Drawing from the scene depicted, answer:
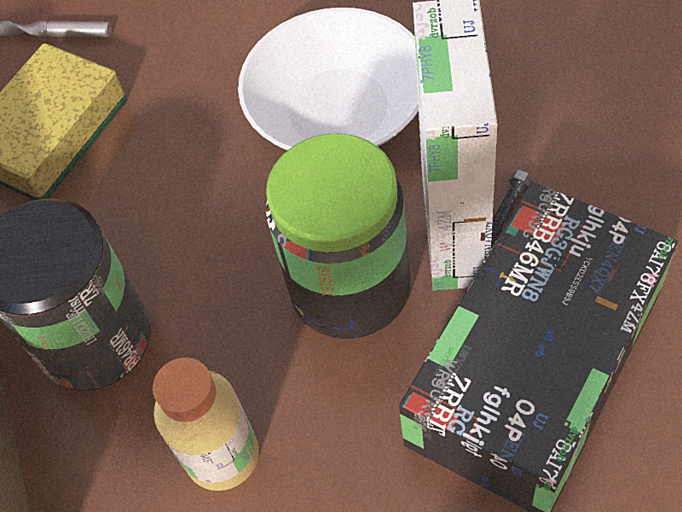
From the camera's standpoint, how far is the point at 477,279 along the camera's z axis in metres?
0.572

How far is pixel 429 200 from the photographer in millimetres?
556

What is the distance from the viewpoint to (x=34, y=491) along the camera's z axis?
601mm

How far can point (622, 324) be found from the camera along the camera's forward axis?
549mm

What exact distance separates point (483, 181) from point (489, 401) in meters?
0.116

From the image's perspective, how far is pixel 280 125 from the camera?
2.334ft

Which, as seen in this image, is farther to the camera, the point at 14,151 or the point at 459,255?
the point at 14,151

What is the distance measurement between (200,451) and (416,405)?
0.116 metres

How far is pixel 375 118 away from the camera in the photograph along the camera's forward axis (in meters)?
0.714

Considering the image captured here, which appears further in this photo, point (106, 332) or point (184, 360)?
point (106, 332)

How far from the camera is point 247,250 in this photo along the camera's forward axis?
0.672 m

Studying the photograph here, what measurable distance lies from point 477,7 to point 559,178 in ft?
0.574

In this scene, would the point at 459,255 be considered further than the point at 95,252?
Yes

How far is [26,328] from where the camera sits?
1.822 ft

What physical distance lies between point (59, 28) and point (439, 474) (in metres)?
0.451

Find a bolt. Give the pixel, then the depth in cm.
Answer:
(510, 199), 66.1 cm

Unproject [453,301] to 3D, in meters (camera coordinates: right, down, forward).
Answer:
(0.070, 0.029, 0.638)

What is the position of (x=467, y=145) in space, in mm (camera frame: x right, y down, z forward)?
(64, -56, 514)

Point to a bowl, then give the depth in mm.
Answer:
[331,78], 736 mm
